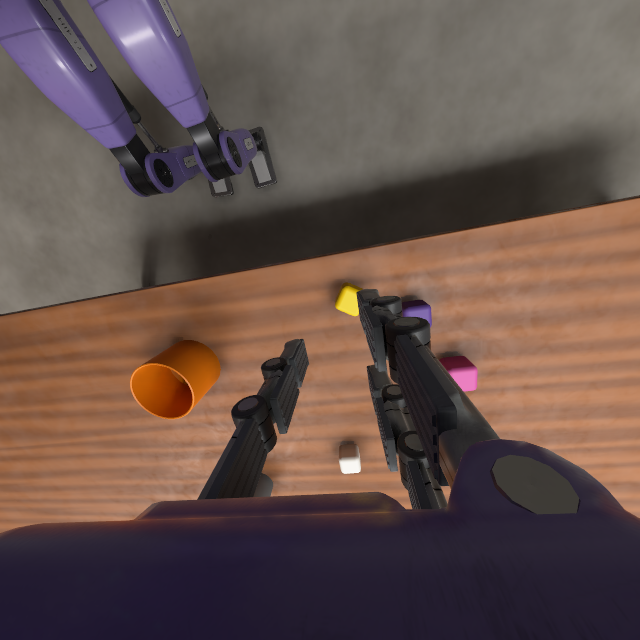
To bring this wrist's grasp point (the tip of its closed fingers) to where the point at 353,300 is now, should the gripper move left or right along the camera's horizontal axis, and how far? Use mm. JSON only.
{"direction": "right", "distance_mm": 40}

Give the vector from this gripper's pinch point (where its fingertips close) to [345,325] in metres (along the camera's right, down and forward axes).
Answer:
(0.034, -0.017, 0.251)

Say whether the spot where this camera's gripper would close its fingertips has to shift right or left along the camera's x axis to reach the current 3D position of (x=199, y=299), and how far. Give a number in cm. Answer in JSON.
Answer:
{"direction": "left", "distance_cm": 21.5}

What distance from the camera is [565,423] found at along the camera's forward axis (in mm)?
422

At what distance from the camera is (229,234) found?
1120 millimetres

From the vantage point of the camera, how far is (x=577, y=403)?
407mm

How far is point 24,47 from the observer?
40.3 centimetres

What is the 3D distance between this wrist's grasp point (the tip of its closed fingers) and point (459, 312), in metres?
0.31

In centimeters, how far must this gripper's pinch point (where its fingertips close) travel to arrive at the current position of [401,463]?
6.3

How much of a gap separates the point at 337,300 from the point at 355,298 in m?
0.03

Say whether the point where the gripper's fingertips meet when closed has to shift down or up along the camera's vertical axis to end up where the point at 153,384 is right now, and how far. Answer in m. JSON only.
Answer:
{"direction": "down", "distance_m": 0.087}

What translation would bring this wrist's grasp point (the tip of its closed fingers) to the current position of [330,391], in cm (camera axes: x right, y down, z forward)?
(1.1, 10.9, 29.6)

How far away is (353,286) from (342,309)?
0.04 m

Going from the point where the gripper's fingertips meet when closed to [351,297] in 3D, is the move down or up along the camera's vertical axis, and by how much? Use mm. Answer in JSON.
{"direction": "up", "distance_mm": 58}

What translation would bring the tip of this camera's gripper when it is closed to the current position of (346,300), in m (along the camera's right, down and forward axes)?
(0.030, -0.054, 0.196)

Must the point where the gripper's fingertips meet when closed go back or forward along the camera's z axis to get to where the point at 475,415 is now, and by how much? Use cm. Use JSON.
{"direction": "back", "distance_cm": 9.9}

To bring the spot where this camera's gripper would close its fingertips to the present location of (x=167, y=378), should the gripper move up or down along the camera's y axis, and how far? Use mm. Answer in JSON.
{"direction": "down", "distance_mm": 84}

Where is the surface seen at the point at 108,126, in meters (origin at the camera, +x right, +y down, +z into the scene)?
(-0.461, -0.422, 0.511)

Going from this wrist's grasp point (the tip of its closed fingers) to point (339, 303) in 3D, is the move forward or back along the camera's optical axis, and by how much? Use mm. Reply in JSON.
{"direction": "forward", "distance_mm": 199}

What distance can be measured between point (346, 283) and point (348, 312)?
44 millimetres
